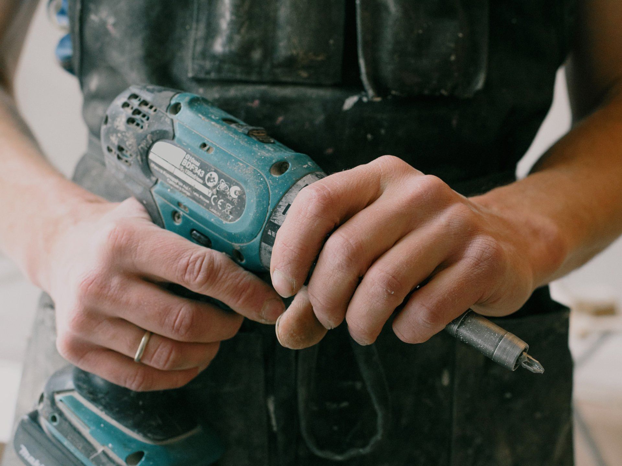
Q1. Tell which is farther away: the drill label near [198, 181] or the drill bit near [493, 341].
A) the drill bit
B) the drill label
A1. B

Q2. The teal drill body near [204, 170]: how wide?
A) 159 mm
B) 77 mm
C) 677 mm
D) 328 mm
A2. B

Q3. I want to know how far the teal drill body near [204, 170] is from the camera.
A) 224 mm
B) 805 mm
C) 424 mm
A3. C

